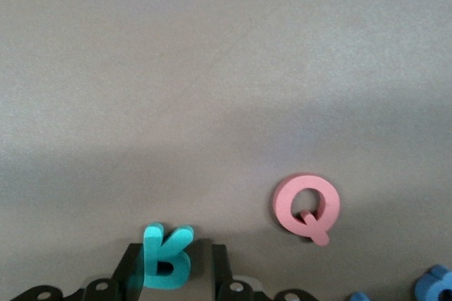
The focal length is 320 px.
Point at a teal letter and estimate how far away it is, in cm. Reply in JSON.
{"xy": [167, 255], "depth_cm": 15.6}
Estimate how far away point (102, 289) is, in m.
0.115
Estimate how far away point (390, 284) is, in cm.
16.8
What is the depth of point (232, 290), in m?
0.115
